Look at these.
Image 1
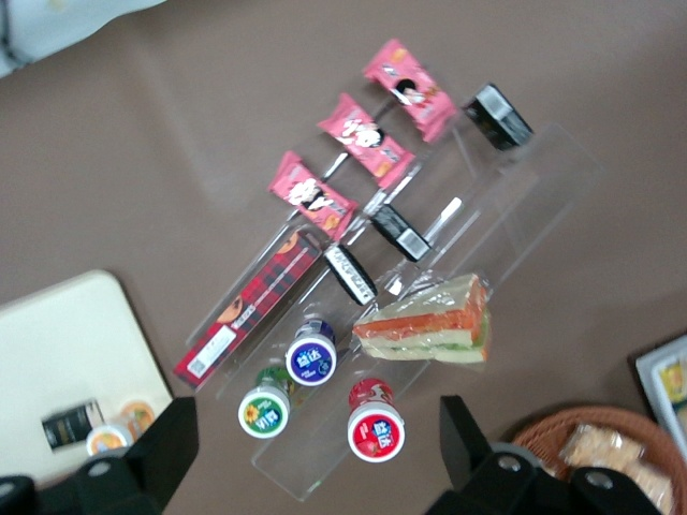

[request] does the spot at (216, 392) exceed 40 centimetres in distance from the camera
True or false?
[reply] True
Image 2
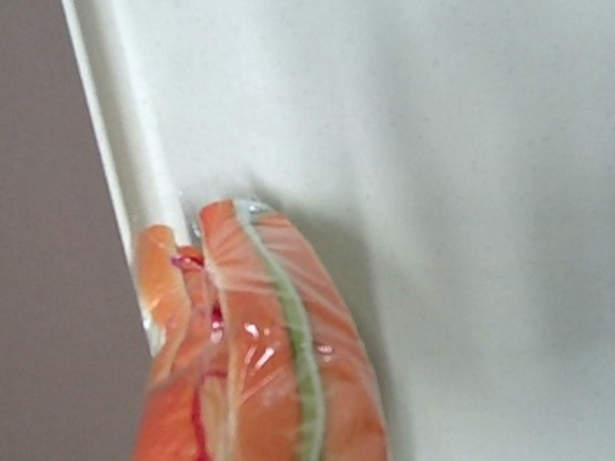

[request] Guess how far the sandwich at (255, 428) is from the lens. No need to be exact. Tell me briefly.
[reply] Around 10 centimetres.
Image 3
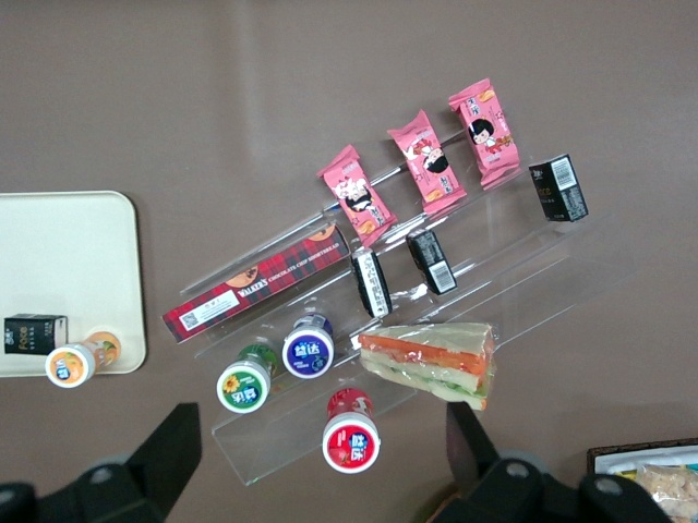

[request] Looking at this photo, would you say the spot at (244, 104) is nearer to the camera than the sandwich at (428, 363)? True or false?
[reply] False
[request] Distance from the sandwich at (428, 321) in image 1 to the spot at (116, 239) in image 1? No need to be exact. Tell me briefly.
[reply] About 48 centimetres apart.
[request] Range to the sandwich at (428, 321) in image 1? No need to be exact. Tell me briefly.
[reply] Around 39 centimetres.
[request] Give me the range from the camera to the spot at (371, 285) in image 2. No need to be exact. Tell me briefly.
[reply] Approximately 20 centimetres.
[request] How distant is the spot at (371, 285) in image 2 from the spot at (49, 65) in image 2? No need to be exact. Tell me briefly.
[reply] About 12 centimetres apart.
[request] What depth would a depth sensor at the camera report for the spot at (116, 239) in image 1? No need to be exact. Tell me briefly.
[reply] Depth: 60 centimetres.
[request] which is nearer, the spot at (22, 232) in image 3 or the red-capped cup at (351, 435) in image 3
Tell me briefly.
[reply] The red-capped cup at (351, 435) in image 3, it seems.
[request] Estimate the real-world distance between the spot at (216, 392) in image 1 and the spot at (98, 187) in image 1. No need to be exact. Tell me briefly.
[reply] Best guess: 35 centimetres.
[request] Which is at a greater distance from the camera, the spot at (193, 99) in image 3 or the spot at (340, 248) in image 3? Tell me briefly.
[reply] The spot at (193, 99) in image 3 is further away.
